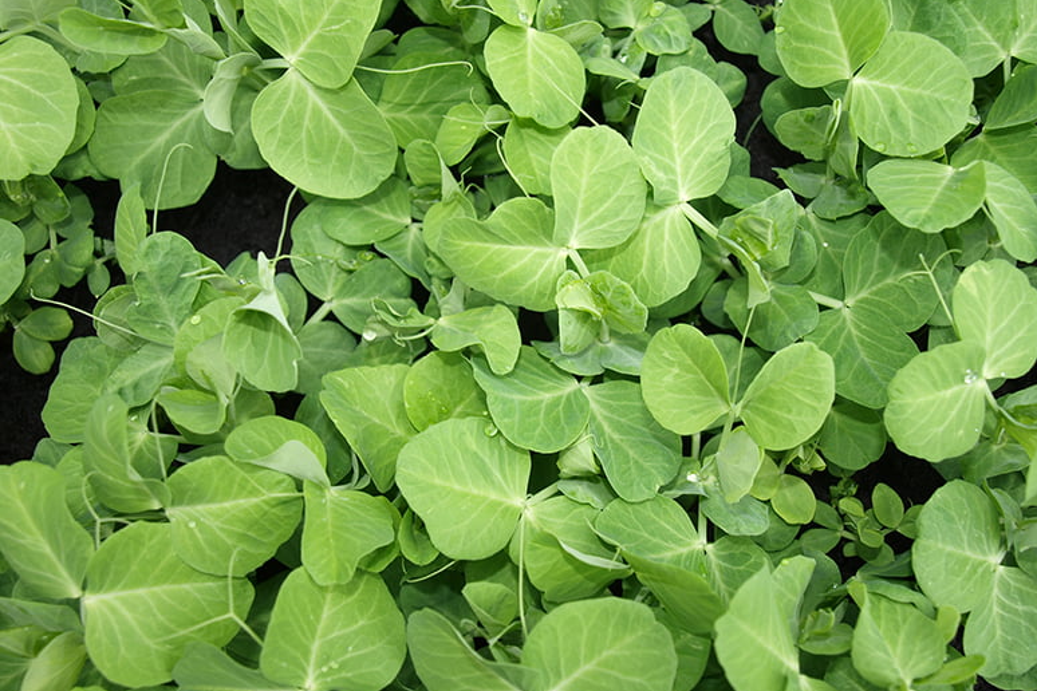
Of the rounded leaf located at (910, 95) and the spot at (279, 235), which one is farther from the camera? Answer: spot at (279, 235)
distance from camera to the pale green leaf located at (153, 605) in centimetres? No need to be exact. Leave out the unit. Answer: 40
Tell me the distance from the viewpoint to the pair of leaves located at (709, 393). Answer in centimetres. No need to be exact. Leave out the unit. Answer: 41
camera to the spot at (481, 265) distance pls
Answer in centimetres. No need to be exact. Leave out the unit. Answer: 41
